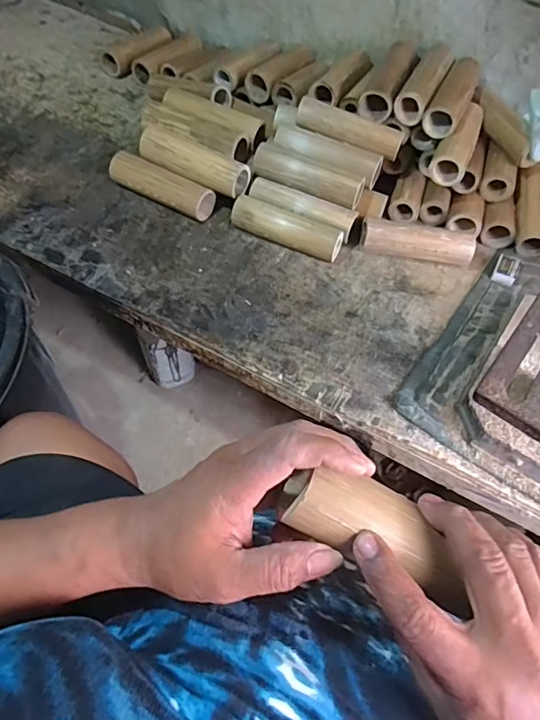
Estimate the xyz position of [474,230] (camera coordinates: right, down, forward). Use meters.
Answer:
(0.353, -0.223, 0.816)

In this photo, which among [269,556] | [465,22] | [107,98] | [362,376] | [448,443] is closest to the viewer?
[269,556]

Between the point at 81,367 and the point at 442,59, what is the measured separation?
105.3 cm

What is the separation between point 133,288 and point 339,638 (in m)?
0.569

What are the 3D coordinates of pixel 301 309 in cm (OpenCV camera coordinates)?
(4.8, -7.5, 71.8)

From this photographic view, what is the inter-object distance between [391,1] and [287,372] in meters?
0.733

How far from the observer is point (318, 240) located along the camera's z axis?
768mm

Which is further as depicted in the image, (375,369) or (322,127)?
(322,127)

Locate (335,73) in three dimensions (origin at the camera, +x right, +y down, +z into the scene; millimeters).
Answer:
(116, -508, 848)

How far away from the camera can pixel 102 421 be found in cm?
119.7

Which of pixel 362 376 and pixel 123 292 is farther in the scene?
pixel 123 292

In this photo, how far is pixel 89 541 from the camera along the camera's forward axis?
0.288 meters

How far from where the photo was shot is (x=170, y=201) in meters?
0.799

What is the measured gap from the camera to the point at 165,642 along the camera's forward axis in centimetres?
28.1

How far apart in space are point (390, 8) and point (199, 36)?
447mm

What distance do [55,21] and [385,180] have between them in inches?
36.47

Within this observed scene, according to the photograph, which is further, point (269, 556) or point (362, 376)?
point (362, 376)

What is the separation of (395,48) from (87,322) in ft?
3.245

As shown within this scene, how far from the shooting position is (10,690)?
0.705ft

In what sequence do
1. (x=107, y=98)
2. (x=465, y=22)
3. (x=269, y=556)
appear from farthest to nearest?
(x=107, y=98), (x=465, y=22), (x=269, y=556)

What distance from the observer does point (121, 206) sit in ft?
2.721

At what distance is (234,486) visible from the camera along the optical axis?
26.3cm

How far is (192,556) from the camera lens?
263mm
